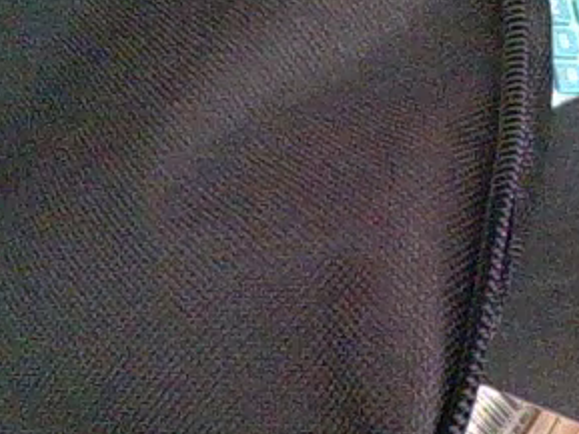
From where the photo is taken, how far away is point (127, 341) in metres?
0.128

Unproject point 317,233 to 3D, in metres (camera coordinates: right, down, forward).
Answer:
(0.005, 0.003, 0.123)

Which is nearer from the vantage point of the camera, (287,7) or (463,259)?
(463,259)

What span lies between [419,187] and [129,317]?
5.0 centimetres

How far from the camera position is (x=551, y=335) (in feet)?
0.432

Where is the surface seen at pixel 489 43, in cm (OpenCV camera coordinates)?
(3.2, -2.8, 12.5)

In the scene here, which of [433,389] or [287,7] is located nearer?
[433,389]

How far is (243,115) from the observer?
132 millimetres

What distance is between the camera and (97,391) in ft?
0.421

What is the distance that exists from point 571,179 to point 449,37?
31 millimetres

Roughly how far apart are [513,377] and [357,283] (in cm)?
3.9

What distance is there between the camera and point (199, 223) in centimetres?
12.9

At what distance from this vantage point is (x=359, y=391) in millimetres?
112

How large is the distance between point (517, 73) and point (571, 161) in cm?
2.0

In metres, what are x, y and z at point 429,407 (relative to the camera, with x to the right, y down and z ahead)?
(0.019, 0.026, 0.105)

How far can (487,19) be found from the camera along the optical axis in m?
0.126

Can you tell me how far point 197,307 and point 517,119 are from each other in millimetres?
57

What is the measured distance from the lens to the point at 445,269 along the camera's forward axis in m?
0.113

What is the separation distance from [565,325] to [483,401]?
18.1 cm

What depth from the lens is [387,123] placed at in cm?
12.6
